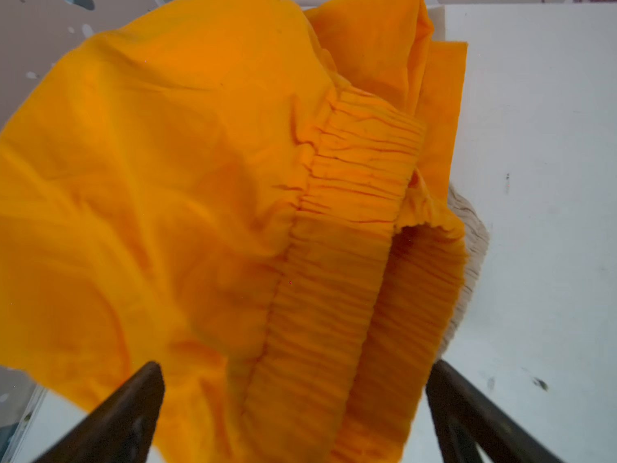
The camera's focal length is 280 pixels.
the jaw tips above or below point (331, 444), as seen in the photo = above
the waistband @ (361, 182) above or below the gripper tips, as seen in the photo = above
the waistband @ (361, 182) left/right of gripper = right
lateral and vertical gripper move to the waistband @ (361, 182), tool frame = 0.03 meters right, then 0.05 meters up
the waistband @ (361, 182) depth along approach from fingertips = 0.04 meters
